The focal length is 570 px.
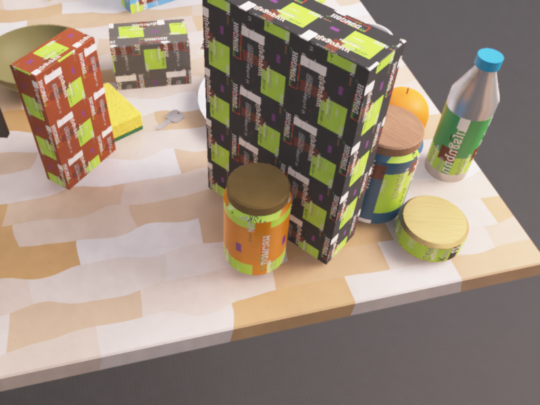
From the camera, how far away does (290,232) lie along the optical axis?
688mm

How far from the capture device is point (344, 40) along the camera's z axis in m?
0.499

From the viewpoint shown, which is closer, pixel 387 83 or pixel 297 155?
pixel 387 83

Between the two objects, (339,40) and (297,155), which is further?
(297,155)

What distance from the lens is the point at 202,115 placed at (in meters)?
0.850

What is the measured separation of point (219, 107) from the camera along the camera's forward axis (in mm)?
635

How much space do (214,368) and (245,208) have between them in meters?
0.883

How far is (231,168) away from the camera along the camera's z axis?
0.690m

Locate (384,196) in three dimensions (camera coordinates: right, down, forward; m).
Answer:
(0.137, -0.008, 0.681)

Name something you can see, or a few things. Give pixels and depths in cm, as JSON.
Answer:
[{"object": "box", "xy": [150, 54], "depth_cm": 84.2}, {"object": "can", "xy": [431, 228], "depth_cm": 68.1}, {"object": "bottle", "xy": [465, 119], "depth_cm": 70.4}]

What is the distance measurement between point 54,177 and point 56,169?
0.067 feet

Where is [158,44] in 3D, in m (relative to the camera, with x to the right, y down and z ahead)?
(-0.163, -0.232, 0.833)

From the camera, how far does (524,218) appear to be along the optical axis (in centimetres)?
174.6

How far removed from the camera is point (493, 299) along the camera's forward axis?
1541mm

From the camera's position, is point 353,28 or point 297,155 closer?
point 353,28

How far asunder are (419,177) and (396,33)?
70.48 inches

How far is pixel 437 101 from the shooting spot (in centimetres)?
211.1

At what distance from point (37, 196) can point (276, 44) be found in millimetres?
388
